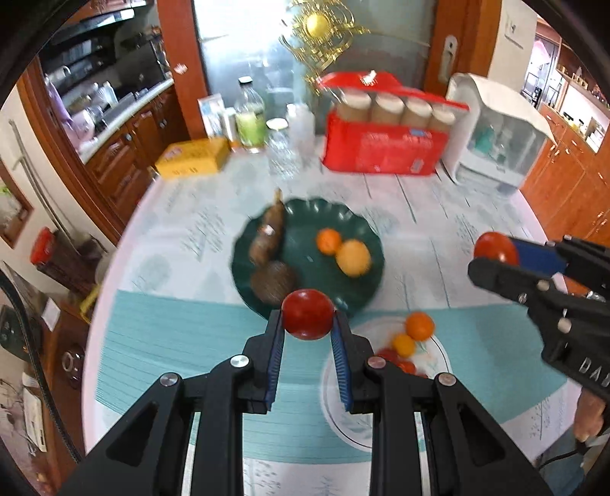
### To hold on to the white plastic appliance at [486, 147] for as long as possible while panning, which way should the camera go, left or right?
Right.

### Moving a pointer rightward across the image, is the white plastic appliance at [486, 147] reached after the smooth yellow-orange fruit at [352, 255]?
Yes.

### If the photo were a map with north at the top, would the smooth yellow-orange fruit at [352, 255] be north of the white plastic appliance at [486, 147]?
No.

